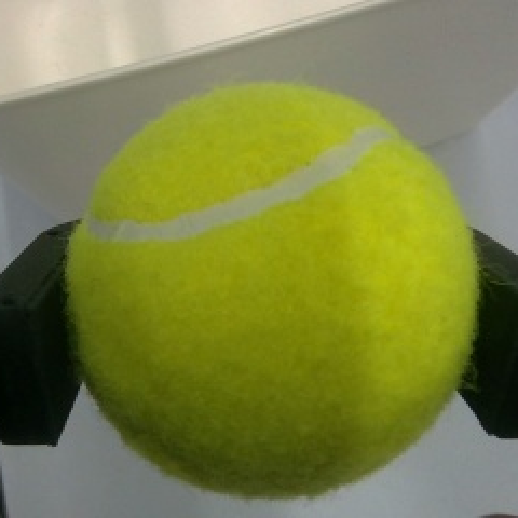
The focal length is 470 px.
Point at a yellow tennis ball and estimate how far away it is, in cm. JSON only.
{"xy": [273, 292], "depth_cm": 6.2}
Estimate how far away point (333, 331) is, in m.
0.062
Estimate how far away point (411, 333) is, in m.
0.064
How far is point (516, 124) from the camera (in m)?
0.267
